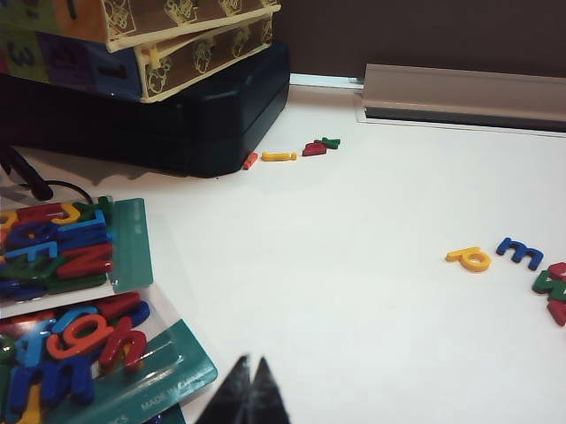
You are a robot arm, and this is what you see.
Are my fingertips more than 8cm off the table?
Yes
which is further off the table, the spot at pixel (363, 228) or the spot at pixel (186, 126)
The spot at pixel (186, 126)
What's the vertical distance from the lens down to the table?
21.7cm
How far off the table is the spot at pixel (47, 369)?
2.6cm
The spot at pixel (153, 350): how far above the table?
1.6cm
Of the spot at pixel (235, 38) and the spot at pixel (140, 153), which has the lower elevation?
The spot at pixel (140, 153)
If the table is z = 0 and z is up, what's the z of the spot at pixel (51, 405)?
1.9cm
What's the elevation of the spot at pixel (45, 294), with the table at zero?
3.1cm
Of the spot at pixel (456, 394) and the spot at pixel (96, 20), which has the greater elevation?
The spot at pixel (96, 20)
